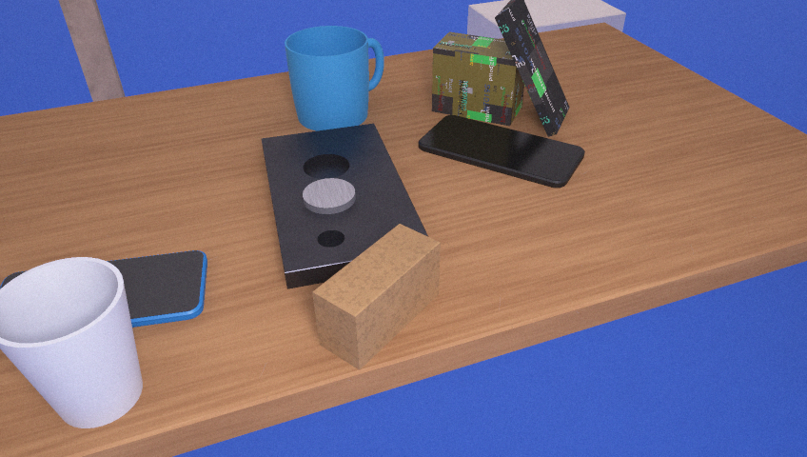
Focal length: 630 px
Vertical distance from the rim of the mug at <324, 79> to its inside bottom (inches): 3.3
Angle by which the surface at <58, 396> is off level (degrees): 83
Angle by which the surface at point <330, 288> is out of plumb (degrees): 90
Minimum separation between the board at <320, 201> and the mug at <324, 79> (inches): 0.8
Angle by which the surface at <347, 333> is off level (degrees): 90
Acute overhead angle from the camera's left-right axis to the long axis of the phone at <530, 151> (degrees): 30
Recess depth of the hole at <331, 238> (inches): 0.4
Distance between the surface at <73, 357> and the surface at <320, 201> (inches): 9.6
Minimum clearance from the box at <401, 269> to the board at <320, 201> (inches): 0.3
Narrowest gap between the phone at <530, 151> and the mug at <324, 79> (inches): 3.1
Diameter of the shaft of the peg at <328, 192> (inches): 1.8
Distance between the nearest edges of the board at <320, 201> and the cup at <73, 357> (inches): 4.6
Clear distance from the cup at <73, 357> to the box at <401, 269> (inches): 4.4
